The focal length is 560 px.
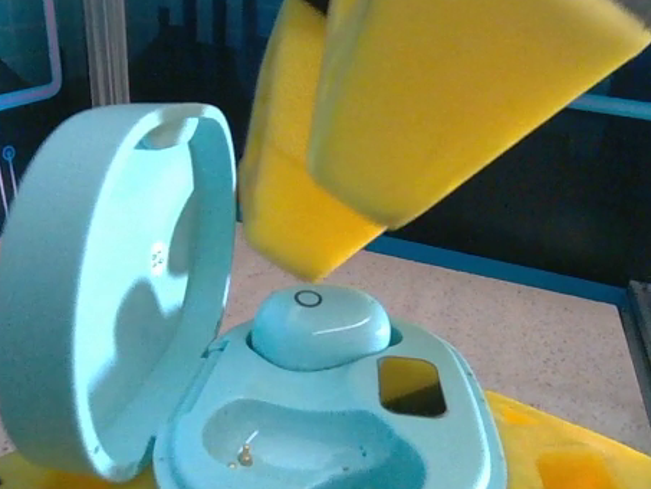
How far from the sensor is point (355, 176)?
0.222ft

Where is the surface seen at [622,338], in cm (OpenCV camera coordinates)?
(30.6, 9.7, 57.8)

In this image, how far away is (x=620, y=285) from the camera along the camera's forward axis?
690 millimetres

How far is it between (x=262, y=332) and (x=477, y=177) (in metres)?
0.65

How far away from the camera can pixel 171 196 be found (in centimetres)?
8.3

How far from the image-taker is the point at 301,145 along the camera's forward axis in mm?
104

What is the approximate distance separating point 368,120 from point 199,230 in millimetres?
43

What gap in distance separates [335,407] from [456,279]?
60.8 cm

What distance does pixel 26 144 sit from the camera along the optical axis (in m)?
0.69

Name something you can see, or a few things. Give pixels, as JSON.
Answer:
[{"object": "lid", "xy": [101, 292]}]

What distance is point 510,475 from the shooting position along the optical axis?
0.205 feet

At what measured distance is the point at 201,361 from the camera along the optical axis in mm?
83

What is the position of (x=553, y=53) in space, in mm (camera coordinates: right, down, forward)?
(25, -21, 60)

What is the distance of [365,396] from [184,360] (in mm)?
32

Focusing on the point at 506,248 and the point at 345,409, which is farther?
the point at 506,248

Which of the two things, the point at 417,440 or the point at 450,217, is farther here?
the point at 450,217

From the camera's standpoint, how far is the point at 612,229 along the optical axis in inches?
26.12

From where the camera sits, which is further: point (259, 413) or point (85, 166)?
point (259, 413)
